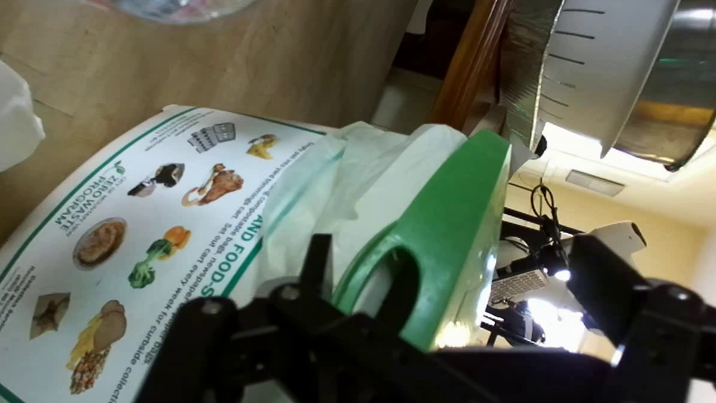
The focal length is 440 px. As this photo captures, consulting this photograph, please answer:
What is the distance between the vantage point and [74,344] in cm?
21.4

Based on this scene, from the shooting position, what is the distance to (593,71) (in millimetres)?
493

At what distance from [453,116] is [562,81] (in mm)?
151

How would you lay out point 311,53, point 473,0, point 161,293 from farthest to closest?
point 473,0 > point 311,53 > point 161,293

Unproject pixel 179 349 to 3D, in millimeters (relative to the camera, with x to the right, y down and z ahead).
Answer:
(-38, 31, 94)

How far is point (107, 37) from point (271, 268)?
17.3 cm

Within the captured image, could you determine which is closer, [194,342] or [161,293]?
[194,342]

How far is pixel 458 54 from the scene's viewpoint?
49.0cm

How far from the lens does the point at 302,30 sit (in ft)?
1.387

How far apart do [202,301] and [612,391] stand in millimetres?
88

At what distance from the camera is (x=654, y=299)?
0.364ft

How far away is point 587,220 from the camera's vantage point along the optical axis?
341.9 cm

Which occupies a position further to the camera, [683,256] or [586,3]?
[683,256]

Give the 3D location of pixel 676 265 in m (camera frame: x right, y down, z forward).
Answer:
(2.310, 0.466, 3.136)

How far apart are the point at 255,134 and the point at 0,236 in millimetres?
147

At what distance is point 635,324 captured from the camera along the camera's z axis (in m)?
0.094

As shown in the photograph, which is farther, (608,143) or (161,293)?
(608,143)

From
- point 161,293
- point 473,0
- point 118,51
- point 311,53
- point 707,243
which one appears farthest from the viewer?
point 707,243

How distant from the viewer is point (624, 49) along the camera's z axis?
471mm

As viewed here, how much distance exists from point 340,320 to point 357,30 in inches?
19.08

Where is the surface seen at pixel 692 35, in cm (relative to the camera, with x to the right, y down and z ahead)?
(35.2, -17.5, 45.4)

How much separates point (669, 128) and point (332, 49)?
40.0 cm

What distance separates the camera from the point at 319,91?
495 millimetres
